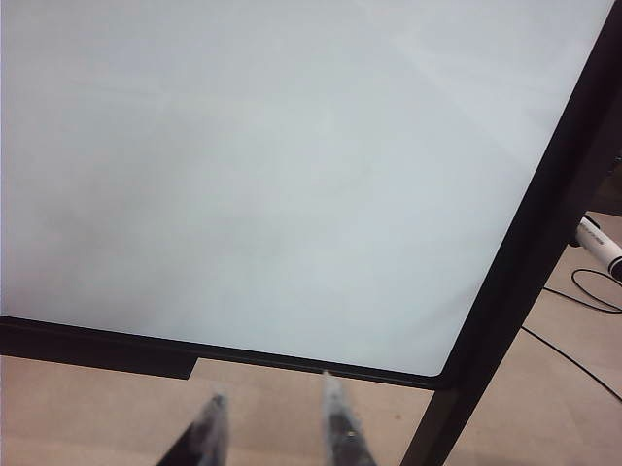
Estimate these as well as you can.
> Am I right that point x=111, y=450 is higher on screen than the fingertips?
no
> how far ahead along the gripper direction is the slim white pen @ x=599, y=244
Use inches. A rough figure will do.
7
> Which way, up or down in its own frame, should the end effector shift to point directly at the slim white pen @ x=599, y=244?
down
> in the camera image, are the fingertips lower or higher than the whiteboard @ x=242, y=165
lower
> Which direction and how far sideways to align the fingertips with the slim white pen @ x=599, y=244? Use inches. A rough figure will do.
7 right
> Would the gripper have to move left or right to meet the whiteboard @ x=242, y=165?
left
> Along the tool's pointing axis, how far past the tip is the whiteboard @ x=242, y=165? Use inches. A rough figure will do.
8
